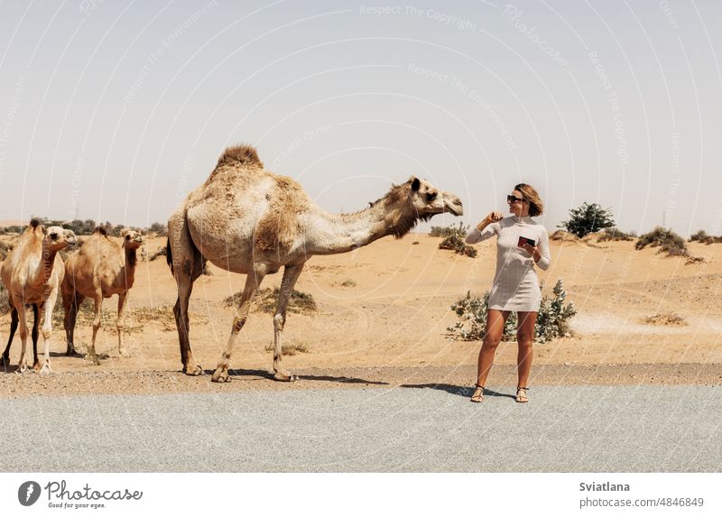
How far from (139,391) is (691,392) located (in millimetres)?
7819

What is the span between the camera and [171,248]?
45.4 ft

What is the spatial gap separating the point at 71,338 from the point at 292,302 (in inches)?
349

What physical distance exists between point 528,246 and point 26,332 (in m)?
9.31

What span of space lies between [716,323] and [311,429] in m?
17.6

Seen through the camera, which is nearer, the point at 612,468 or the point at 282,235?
the point at 612,468

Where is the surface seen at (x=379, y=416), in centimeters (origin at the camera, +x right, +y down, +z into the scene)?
(22, 188, 961)

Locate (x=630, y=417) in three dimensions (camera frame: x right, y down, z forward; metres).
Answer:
(3.26, 1.92, 9.77)

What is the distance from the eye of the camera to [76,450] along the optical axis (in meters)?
7.97

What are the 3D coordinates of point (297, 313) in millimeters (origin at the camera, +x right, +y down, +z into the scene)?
(-1935, 1674, 24531)

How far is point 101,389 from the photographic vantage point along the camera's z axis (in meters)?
11.3

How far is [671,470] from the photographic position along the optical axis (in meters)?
7.61

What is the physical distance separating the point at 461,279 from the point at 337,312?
11.7 m

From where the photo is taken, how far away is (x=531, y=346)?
1028 cm

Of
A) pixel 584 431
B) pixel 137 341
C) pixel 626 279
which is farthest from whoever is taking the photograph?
pixel 626 279

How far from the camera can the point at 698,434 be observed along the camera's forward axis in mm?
9016

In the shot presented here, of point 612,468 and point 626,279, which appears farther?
point 626,279

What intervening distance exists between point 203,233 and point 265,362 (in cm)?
490

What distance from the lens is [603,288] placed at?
28953mm

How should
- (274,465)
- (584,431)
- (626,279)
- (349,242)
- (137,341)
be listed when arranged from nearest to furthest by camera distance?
(274,465)
(584,431)
(349,242)
(137,341)
(626,279)

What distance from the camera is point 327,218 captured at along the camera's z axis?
41.0ft

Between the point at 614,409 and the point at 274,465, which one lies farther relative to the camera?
the point at 614,409

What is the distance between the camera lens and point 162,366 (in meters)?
16.2
